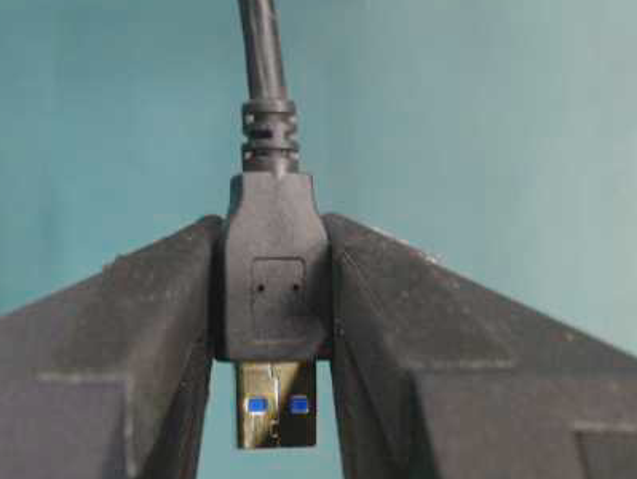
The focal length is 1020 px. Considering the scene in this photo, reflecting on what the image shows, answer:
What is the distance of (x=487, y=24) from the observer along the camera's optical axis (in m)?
0.238

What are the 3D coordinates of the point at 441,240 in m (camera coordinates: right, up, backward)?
(0.028, 0.000, -0.238)

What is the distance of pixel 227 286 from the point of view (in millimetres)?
122

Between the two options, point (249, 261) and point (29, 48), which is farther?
point (29, 48)

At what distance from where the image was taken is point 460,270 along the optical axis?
0.500ft

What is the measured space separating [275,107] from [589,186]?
0.136 meters

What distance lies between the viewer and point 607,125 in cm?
24.5

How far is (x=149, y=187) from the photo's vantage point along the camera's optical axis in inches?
8.86

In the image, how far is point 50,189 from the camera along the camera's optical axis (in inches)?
8.70

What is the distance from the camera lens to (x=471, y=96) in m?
0.238

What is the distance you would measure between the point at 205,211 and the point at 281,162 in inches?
4.06

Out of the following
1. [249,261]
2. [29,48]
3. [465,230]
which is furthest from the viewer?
[465,230]

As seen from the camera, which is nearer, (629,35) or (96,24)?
(96,24)

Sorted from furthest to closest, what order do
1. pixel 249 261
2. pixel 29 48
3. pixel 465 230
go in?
pixel 465 230 > pixel 29 48 > pixel 249 261

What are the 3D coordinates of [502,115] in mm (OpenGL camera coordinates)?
(43, 29, -240)

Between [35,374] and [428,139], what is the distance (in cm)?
17.4

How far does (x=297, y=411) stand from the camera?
12.6 cm

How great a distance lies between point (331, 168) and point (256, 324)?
114mm

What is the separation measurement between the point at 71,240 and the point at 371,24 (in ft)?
0.275

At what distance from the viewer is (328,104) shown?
0.762 feet

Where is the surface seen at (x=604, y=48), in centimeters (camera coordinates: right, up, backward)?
(6.7, 4.5, -24.4)

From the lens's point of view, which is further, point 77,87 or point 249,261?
point 77,87

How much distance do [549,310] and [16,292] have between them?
7.5 centimetres
